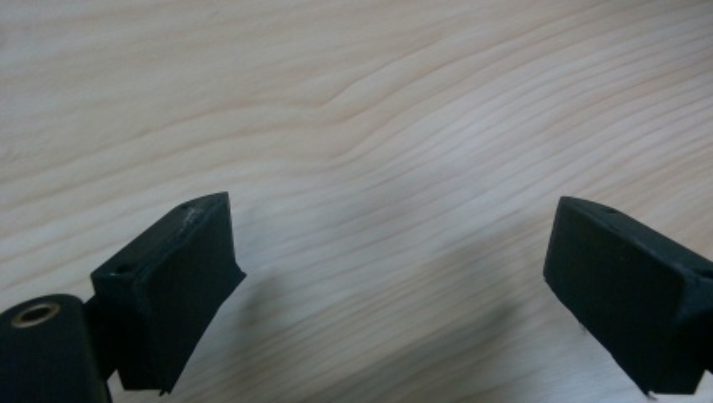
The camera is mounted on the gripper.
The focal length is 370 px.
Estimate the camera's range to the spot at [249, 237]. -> 116 millimetres
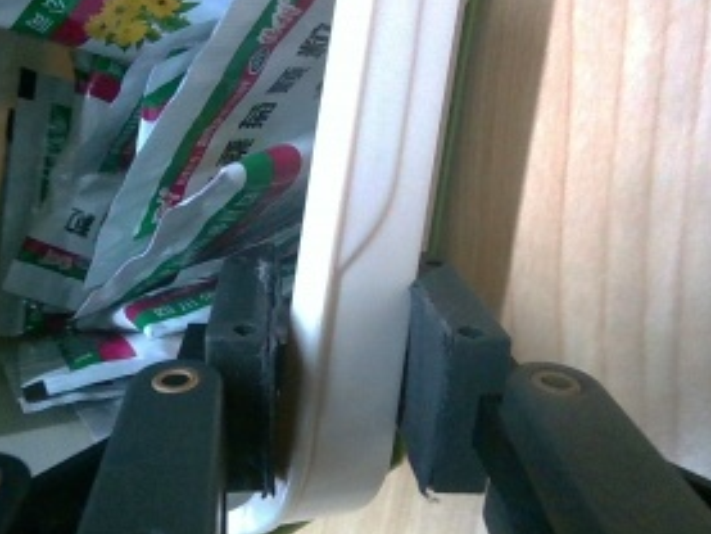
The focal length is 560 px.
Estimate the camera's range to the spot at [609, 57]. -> 114 millimetres
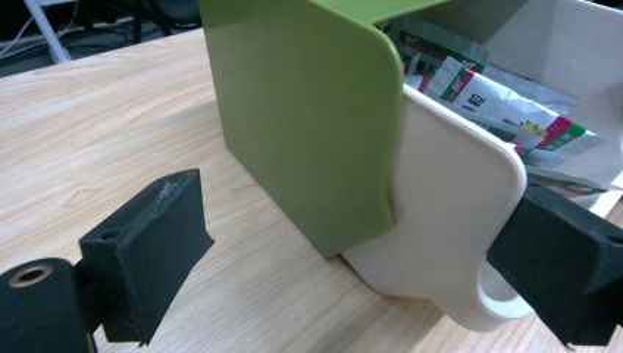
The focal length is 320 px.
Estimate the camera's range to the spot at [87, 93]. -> 278 millimetres
